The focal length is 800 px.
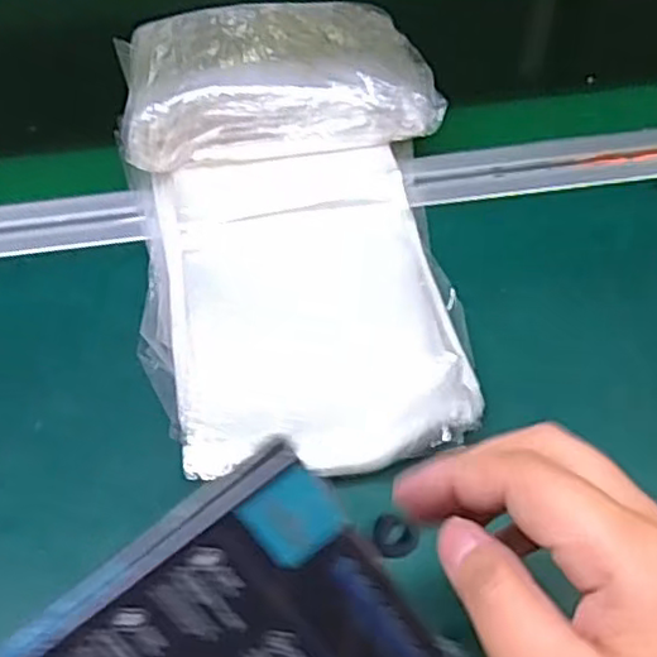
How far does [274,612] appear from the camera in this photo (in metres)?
0.22

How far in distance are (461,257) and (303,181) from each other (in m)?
0.10

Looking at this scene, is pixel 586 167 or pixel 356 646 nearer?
pixel 356 646

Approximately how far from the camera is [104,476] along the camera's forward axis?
0.36m

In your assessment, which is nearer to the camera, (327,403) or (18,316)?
(327,403)

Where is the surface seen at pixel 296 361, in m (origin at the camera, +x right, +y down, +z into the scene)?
(-0.015, 0.016, 0.372)

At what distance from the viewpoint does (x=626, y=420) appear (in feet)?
1.19

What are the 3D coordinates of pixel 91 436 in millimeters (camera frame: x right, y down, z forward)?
(-109, 50, 368)

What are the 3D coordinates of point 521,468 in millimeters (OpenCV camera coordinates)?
(53, 39, 224)

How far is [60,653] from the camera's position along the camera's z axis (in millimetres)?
205

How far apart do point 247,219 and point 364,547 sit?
23.4 cm

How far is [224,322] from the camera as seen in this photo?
380 millimetres

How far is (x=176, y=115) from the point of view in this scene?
423 millimetres

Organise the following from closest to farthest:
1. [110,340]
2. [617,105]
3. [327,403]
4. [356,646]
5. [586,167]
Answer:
1. [356,646]
2. [327,403]
3. [110,340]
4. [586,167]
5. [617,105]

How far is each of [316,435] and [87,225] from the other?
0.20m

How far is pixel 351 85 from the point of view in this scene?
432 millimetres

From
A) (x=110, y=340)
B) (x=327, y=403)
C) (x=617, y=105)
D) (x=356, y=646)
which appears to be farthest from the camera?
(x=617, y=105)

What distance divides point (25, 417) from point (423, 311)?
0.19 meters

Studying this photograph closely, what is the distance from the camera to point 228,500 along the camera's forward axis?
21.1cm

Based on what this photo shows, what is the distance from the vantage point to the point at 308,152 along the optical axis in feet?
1.50

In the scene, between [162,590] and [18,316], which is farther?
[18,316]

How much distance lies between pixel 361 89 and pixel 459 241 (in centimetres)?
9.8

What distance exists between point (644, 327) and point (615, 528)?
0.22m
